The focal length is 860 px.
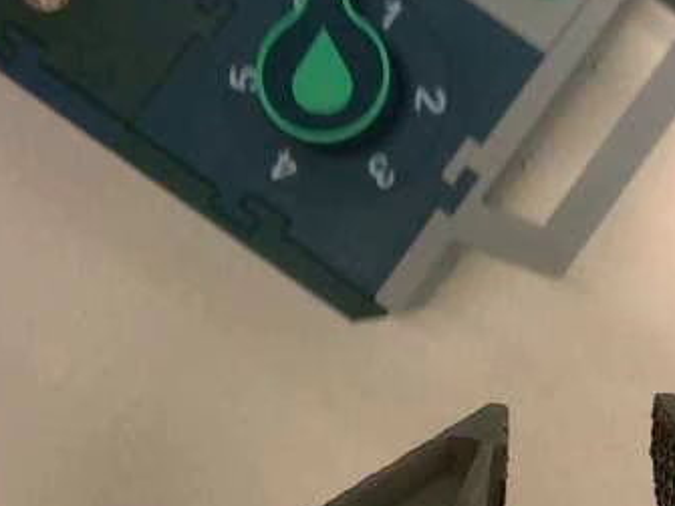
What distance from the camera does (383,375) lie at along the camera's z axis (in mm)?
371

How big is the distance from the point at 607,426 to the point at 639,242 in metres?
0.080

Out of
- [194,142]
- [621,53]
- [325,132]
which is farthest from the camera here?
[621,53]

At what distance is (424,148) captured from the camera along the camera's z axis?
0.933ft

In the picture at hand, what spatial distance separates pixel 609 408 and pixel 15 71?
25.6 centimetres

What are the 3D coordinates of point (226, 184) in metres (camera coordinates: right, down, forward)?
(-0.034, -0.022, 0.297)

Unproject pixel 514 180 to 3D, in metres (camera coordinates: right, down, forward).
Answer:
(0.075, -0.031, 0.357)

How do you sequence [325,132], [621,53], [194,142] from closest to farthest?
[325,132] < [194,142] < [621,53]

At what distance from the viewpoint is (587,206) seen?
0.273 m

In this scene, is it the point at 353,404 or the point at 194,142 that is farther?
the point at 353,404

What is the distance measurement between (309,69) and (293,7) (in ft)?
0.114

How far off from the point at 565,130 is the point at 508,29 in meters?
0.087

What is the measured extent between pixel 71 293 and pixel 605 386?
0.233 m

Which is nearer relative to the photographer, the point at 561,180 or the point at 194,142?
the point at 194,142

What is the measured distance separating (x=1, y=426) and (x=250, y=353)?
11.2 cm

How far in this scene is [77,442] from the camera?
1.303 ft

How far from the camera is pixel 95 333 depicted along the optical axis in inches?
15.65

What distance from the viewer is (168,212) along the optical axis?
1.290ft

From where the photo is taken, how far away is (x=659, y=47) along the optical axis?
1.141ft

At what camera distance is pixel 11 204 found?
407mm

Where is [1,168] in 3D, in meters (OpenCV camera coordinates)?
(-0.140, -0.036, 0.409)

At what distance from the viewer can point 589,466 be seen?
35.1cm

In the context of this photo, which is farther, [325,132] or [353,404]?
[353,404]
